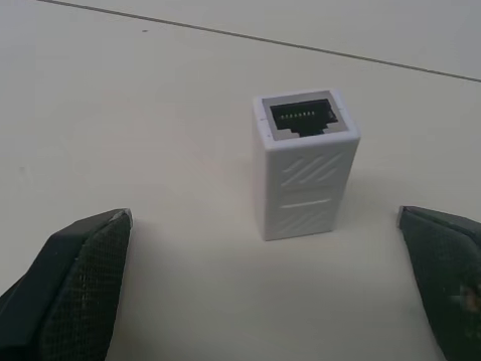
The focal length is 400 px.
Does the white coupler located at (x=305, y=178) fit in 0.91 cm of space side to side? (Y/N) N
